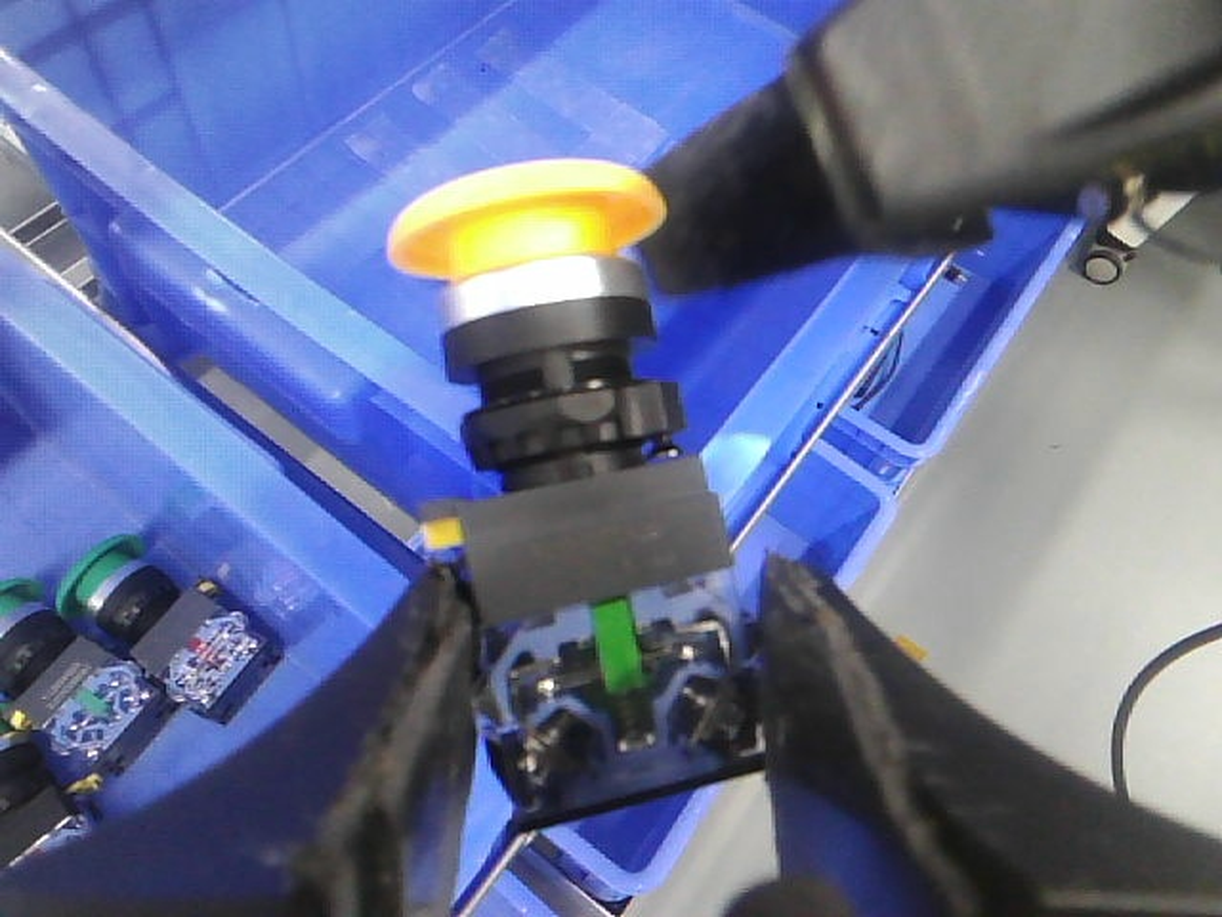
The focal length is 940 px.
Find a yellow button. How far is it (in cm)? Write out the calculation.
Pixel: (545, 209)
Edge pixels: (387, 239), (658, 192)
Size in pixels = √((658 − 387)² + (239 − 192)²) = 275 px
Actual size ≈ 3.6 cm
Depth = focal length × actual size / size in pixels = 940 × 3.6 / 275 = 12.3 cm
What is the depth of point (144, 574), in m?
0.36
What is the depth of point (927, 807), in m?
0.06
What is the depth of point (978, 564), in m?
1.35
